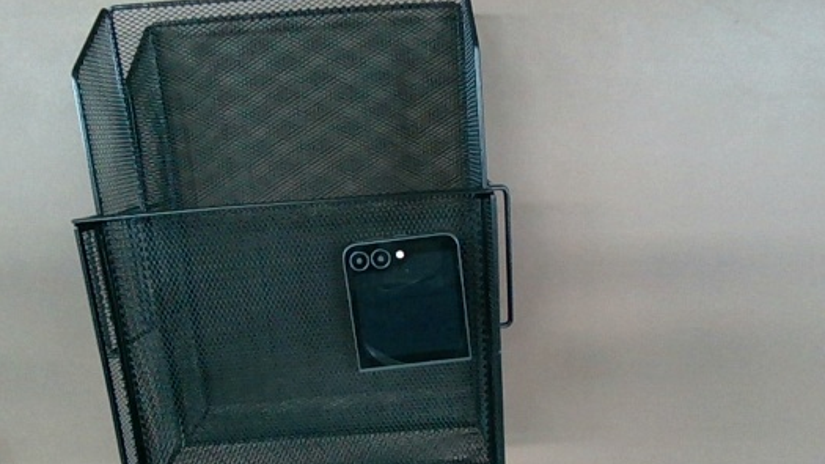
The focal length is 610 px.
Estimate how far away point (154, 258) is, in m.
0.445
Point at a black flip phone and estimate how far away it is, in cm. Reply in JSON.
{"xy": [404, 299], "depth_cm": 37.6}
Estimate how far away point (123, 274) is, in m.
0.398
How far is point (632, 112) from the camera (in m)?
0.490
